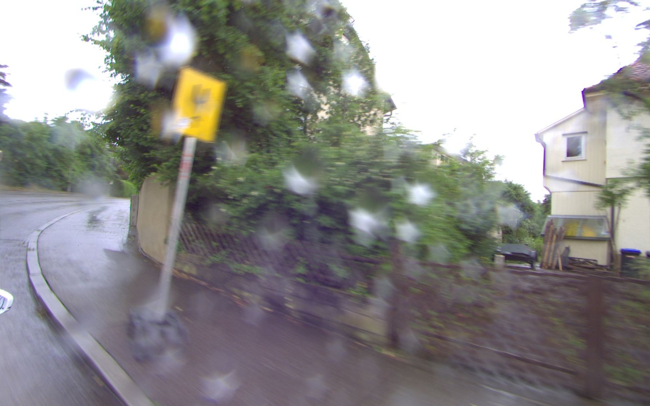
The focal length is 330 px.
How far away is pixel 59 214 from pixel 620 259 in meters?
23.0

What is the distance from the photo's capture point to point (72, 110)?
7.03 m

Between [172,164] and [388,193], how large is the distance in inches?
169

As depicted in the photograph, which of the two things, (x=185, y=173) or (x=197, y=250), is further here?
(x=185, y=173)

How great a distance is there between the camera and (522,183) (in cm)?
3329

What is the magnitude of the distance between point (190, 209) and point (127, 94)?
264cm

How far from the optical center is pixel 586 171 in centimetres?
1448

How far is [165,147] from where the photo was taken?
6.85 meters

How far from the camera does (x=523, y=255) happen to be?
11.6 meters

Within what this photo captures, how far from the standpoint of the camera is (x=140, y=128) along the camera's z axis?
258 inches

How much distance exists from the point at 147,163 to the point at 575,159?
54.9ft

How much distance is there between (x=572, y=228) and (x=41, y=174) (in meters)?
48.3

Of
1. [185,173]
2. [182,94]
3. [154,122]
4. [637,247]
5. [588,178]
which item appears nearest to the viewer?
[182,94]

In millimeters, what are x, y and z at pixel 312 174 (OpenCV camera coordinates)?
(-196, -527, 4900)

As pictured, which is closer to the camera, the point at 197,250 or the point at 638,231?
the point at 197,250

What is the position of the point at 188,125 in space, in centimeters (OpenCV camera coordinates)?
(-136, -82, 331)

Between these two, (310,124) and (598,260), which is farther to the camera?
(598,260)

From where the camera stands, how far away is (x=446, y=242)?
21.4 ft

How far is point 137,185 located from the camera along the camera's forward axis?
10.3 metres

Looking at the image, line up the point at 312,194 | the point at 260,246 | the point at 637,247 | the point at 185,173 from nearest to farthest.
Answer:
the point at 312,194 → the point at 260,246 → the point at 185,173 → the point at 637,247

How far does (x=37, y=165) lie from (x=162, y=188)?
1635 inches

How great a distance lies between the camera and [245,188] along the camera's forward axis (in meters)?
5.98

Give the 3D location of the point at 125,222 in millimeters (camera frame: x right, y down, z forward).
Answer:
(-8066, 408, 13435)
